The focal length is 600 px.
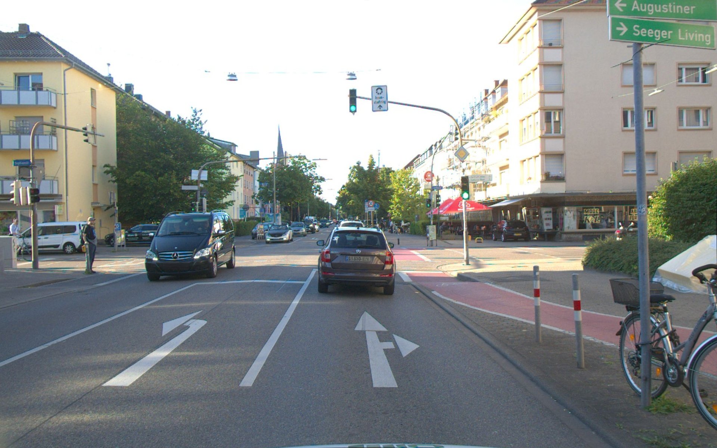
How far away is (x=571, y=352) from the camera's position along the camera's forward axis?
6.99 meters

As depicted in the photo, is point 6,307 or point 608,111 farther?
point 608,111

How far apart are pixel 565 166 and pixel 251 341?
115ft

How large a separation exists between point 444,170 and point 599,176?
3703cm

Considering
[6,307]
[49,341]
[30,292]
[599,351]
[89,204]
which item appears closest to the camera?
[599,351]

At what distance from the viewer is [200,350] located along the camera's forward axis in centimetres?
724

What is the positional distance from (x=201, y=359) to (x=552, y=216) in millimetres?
37161

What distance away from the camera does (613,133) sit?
1549 inches

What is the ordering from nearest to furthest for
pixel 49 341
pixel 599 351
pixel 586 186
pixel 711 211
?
pixel 599 351, pixel 49 341, pixel 711 211, pixel 586 186

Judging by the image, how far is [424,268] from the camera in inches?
823

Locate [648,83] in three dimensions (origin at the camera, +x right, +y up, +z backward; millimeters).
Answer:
(18675, 8565, -39616)

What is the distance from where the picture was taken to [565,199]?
3925 cm

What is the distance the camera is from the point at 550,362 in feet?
21.5

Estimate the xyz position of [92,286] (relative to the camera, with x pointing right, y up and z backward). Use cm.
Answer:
(-736, -172, -1630)

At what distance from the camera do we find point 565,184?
3923 centimetres

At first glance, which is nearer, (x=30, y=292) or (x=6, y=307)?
(x=6, y=307)

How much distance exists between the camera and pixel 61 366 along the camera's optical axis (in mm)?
6611

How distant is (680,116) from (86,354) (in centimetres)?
4153

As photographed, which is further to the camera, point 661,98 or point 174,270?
point 661,98

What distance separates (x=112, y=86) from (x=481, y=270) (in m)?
38.8

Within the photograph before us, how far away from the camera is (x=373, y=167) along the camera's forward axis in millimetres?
59230

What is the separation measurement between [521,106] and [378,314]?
3569 centimetres

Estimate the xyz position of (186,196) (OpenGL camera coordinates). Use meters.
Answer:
(-13.52, 1.69, -45.72)
